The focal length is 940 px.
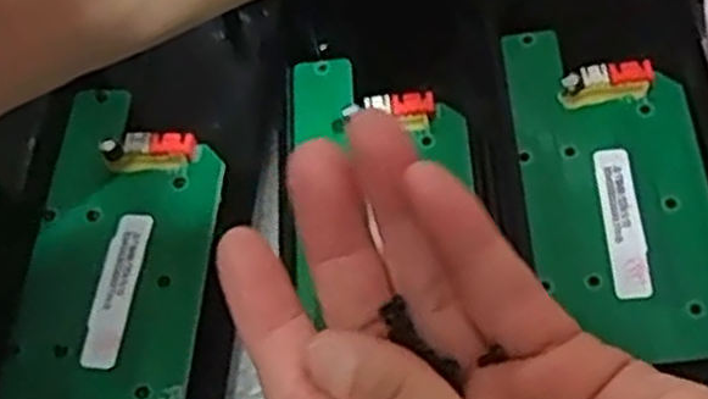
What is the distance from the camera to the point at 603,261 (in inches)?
10.55

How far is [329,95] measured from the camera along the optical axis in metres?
0.31

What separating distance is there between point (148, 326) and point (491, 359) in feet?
0.39

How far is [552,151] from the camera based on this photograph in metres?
0.29

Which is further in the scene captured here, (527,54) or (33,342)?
(527,54)

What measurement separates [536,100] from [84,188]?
5.72 inches

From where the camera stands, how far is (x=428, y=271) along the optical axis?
19.8 cm

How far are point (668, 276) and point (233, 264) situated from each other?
12.9 cm

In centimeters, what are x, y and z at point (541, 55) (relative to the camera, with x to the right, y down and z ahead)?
(6.1, -4.7, 30.7)

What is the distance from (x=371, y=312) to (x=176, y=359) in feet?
0.29

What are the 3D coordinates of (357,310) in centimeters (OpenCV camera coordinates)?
(0.1, 2.4, 20.2)

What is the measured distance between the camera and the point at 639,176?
0.28 meters

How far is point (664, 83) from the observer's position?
0.962ft

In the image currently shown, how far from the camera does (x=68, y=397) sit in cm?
26.7

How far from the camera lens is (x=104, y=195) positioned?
29.8 centimetres

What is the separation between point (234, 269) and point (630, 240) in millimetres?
124

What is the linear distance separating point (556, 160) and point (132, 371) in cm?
14.0

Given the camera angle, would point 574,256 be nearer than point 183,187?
Yes

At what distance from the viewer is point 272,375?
0.20 m

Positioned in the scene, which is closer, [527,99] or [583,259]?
[583,259]

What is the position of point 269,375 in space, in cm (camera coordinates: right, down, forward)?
(-1.8, 3.7, 20.0)
